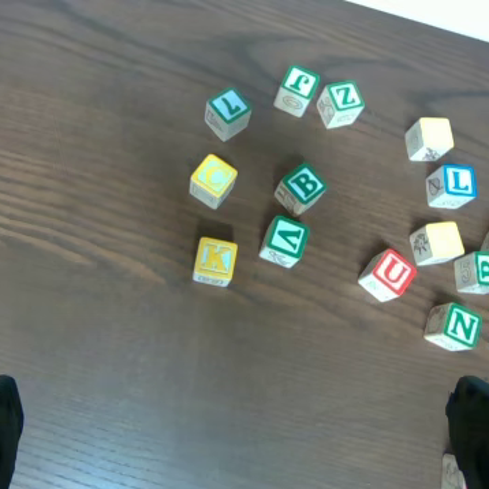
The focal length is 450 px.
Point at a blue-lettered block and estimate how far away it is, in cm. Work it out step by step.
Position in the image: (451, 183)
Edges: (451, 164), (451, 208)
Size in the image = 208 - 164 = 44 px
Real size ≈ 4.0 cm
Depth = focal length * real size / size in the image = 450 * 4.0 / 44 = 40.9 cm
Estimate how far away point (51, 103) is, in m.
0.402
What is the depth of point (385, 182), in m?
0.424
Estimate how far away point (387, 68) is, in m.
0.462
